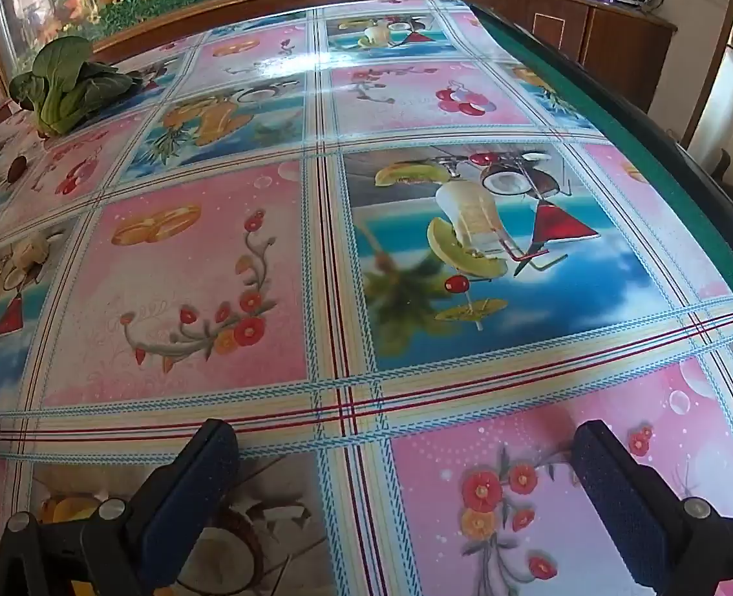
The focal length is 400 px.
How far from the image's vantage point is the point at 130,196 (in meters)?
0.204

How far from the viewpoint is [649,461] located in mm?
96

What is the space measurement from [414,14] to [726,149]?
114.3 cm

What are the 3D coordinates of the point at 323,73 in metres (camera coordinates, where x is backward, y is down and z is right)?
(-0.293, -0.186, -0.039)

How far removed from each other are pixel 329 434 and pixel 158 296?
9.7 centimetres

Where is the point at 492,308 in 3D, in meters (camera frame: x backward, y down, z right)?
(-0.139, 0.004, 0.046)

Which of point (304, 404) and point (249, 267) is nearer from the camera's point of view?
point (304, 404)

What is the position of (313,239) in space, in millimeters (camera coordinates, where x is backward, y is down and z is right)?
(-167, -25, -23)

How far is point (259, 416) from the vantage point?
0.396ft

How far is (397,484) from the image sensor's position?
104mm

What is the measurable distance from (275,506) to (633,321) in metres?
0.143

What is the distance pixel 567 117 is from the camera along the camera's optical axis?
0.764ft

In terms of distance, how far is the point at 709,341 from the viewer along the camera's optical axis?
0.389ft

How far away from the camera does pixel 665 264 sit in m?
0.146

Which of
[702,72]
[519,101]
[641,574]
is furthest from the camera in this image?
[702,72]

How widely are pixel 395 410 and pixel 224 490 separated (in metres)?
0.057

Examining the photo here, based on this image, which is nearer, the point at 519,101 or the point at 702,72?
the point at 519,101

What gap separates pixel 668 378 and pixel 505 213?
10.1 centimetres

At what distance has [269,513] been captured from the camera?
0.101m

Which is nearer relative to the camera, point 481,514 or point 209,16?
point 481,514

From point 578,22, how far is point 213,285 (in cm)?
137.5

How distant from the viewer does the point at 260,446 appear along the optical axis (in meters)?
0.114

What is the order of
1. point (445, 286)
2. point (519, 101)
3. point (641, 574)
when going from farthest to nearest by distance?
point (519, 101)
point (445, 286)
point (641, 574)
